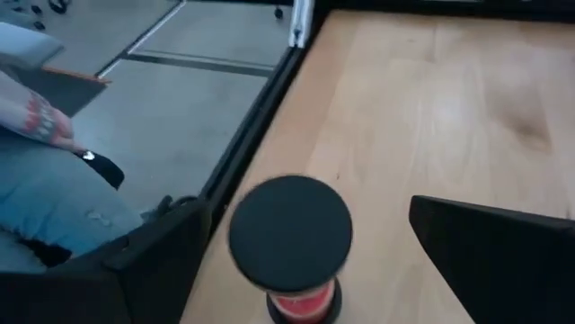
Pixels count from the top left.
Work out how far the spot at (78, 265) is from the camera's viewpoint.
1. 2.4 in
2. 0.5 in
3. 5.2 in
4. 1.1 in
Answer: 1
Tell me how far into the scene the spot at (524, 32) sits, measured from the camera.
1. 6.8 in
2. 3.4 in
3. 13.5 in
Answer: 3
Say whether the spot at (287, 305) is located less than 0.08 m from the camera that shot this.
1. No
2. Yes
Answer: 1
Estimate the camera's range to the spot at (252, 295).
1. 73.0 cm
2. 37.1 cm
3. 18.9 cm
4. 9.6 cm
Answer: 3
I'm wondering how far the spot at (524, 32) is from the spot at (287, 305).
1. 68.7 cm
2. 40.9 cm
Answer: 2
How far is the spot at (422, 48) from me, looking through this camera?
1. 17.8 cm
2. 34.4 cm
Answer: 2
